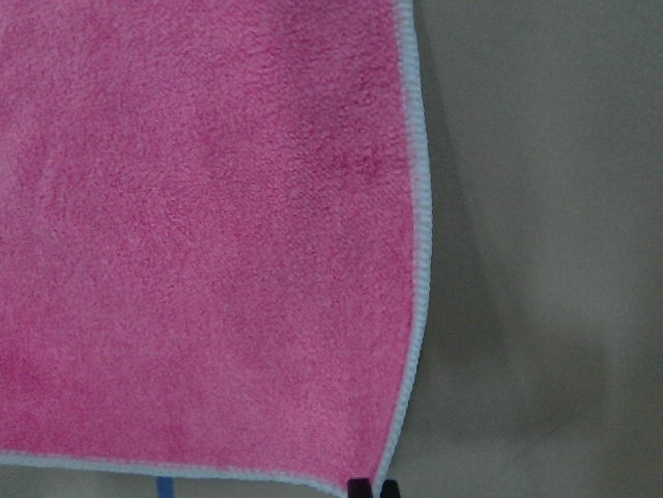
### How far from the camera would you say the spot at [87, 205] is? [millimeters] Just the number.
231

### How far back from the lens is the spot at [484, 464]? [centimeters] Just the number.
18.0

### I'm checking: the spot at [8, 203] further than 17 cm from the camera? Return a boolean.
true

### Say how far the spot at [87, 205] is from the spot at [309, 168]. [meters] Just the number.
0.116

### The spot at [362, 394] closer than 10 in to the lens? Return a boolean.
true

